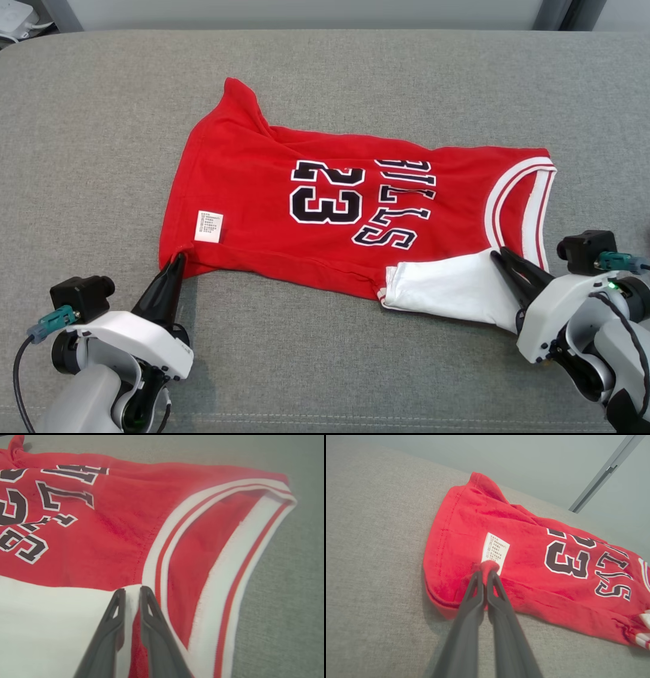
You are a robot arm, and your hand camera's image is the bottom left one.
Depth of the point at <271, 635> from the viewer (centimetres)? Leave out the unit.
10.0

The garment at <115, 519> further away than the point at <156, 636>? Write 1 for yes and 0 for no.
1

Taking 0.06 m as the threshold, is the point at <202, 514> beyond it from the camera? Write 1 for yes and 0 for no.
1

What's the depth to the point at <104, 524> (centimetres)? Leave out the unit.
13.3

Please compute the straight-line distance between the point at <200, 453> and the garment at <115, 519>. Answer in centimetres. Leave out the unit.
13.0

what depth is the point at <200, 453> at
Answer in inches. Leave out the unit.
8.1

